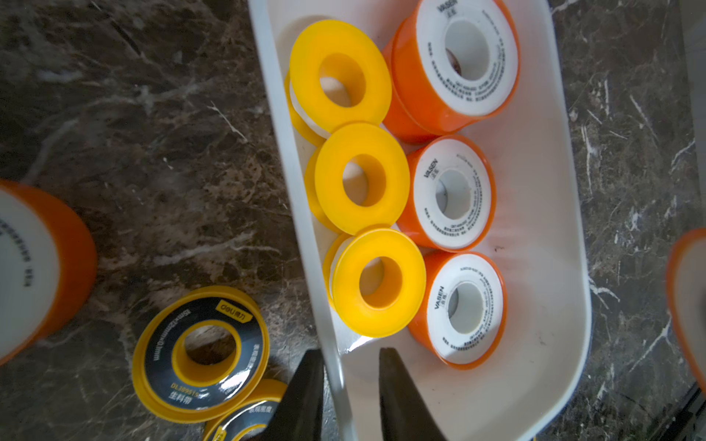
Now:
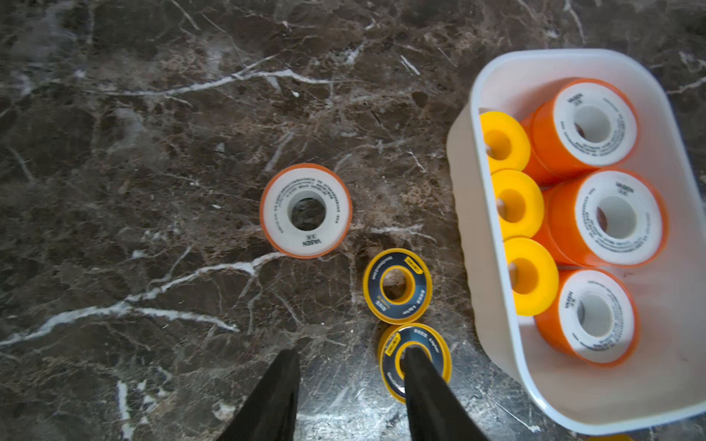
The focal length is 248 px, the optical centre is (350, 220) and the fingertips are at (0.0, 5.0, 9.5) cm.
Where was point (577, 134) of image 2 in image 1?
[450, 67]
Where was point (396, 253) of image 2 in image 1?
[197, 302]
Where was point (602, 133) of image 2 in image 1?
[480, 67]
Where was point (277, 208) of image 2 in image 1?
out of view
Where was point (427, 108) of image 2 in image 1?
[237, 23]
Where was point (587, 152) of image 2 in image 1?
[460, 95]
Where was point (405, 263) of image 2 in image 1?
[218, 312]
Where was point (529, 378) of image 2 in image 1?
out of view
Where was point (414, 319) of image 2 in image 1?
[246, 395]
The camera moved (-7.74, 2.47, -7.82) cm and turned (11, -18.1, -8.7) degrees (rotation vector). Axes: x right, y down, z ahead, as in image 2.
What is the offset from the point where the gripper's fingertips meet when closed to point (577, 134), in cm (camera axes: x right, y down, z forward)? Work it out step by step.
Same point in image 1: (450, 67)
Lens distortion: small, but non-square pixels can throw off triangulation
Depth ≈ 19.7 cm
Right of the camera ≈ 18.2 cm
Down from the camera ≈ -6.4 cm
Offset = (right, down, depth) - fingertips = (18.2, -6.4, 19.7) - (0.0, 5.0, 9.5) = (18.2, -11.4, 10.2) cm
If I closed now, would that point be between the fingertips? no
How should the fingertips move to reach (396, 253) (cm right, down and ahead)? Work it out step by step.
Same point in image 1: (197, 302)
Lens distortion: small
With the camera's turn undone = (197, 302) rotated by (-11, 18.1, 8.7) degrees = (271, 326)
Parallax in x = 271 - 396 = -125 px
Pixels from centre = 271 - 350 = -79 px
Depth = (focal length * move right - pixels from centre * move ahead) / parallax = (248 * (-7.74) - (-79) * (-7.82)) / (-125) = (-1919.52 - 617.78) / (-125) = -2537.3 / (-125) = 20.3 cm
Right of the camera = (x - centre x) * depth / focal length = (396 - 350) * 20.3 / 248 = 3.8 cm
Down from the camera = (y - centre y) * depth / focal length = (253 - 220) * 20.3 / 248 = 2.7 cm
Offset = (right, down, depth) - fingertips = (3.8, 2.7, 20.3) - (0.0, 5.0, 9.5) = (3.8, -2.3, 10.8) cm
If I closed now, would that point be between the fingertips? no
